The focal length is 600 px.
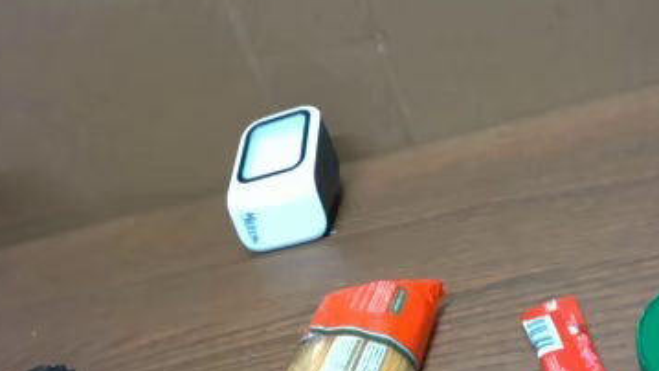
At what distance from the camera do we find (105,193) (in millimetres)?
823

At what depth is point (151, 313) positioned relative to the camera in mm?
547

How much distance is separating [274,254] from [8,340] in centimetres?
29.7

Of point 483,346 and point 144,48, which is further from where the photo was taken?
point 144,48

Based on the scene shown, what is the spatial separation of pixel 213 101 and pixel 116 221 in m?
0.244

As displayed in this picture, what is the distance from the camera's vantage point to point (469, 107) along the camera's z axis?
60.9cm

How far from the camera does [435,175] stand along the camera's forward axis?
1.850 feet

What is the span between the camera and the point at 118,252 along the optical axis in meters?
0.713

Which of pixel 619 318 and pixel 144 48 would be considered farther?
pixel 144 48

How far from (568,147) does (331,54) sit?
258 mm

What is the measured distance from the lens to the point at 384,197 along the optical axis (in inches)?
22.34

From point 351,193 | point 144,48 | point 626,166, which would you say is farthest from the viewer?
point 144,48

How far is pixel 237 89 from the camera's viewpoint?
67.8cm

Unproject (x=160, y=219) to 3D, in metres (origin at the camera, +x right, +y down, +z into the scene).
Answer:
(-0.208, 0.042, 0.751)

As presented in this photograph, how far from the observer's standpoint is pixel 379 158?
0.652 meters

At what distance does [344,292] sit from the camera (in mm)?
389

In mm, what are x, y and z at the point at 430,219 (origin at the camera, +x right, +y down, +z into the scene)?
(86, 29, 499)

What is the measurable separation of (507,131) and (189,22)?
1.170ft

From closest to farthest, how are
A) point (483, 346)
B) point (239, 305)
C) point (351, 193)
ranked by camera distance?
point (483, 346) < point (239, 305) < point (351, 193)

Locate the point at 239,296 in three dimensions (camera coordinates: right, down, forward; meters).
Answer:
(-0.075, 0.094, 0.511)

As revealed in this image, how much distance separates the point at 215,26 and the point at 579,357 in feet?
1.636

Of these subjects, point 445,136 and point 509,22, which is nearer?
point 509,22

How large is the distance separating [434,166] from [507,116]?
0.097 metres
